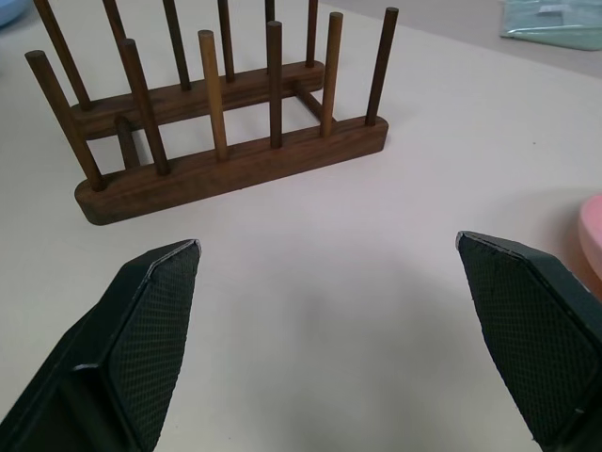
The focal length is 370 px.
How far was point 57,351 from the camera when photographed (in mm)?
58

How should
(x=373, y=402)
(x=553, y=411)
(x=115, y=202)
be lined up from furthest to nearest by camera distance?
(x=115, y=202), (x=373, y=402), (x=553, y=411)

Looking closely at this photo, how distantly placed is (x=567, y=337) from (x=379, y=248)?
144 mm

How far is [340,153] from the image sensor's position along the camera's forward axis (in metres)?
0.262

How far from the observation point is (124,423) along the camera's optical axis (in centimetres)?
6.2

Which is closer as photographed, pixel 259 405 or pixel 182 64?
pixel 259 405

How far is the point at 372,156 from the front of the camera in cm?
27.1

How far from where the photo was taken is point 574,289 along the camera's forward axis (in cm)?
6.7

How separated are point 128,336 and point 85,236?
0.605 ft

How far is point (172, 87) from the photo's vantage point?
12.10 inches

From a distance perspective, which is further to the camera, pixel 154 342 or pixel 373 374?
pixel 373 374

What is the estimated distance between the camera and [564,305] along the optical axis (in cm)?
6.4

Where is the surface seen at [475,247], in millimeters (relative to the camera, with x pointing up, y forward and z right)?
(-5, 94, 45)

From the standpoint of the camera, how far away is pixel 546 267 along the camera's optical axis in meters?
0.072

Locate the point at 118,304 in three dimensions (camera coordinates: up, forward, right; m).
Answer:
(-0.014, 0.065, -0.031)

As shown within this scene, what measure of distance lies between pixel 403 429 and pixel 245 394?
0.064 meters

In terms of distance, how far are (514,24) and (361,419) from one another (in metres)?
0.489

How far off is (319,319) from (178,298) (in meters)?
0.100

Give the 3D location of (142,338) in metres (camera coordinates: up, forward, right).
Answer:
(-0.020, 0.067, -0.028)

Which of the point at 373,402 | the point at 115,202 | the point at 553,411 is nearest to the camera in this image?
the point at 553,411

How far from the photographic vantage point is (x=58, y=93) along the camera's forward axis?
17.8 cm

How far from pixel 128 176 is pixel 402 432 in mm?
201

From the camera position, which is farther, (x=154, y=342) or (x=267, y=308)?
(x=267, y=308)
